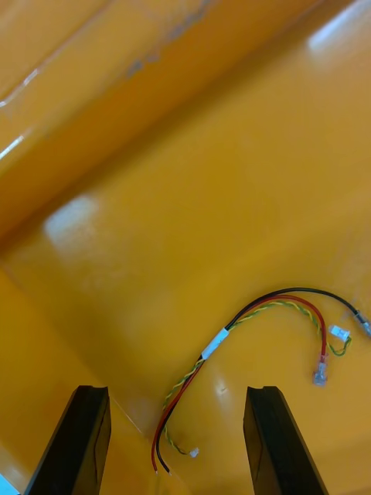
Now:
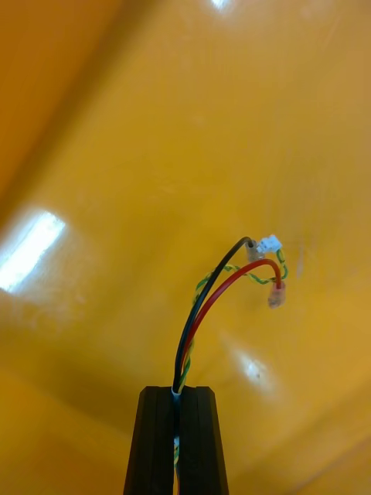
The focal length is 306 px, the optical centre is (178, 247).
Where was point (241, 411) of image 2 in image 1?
[237, 421]
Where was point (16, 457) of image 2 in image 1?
[31, 386]
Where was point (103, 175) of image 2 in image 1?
[204, 160]
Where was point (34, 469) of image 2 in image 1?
[42, 403]
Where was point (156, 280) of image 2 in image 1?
[211, 271]
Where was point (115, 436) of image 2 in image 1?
[112, 403]
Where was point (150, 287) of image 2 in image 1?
[203, 276]
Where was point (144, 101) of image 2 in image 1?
[267, 108]
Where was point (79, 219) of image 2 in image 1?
[166, 192]
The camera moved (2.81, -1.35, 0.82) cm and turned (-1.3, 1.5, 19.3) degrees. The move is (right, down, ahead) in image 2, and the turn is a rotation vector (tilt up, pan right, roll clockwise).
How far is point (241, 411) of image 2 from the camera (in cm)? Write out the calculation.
Match in image 1: (237, 421)
Lens distortion: small
With the camera's turn undone = (237, 421) rotated by (1.3, -1.5, -19.3) degrees = (280, 384)
Parallax in x = 280 - 241 = 39 px
Pixels from centre = 280 - 178 = 102 px
Depth = (focal length × move right - pixels from centre × move ahead) / parallax = (306 × 2.81 - 102 × 0.82) / 39 = (859.86 - 83.64) / 39 = 776.22 / 39 = 19.9 cm
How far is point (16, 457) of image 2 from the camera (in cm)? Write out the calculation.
Match in image 1: (31, 386)
Lens distortion: small
With the camera's turn undone = (31, 386) rotated by (1.3, -1.5, -19.3) degrees = (76, 421)
Parallax in x = 76 - 16 = 60 px
Pixels from centre = 76 - 178 = -102 px
Depth = (focal length × move right - pixels from centre × move ahead) / parallax = (306 × 2.81 - (-102) × 0.82) / 60 = (859.86 - (-83.64)) / 60 = 943.5 / 60 = 15.7 cm
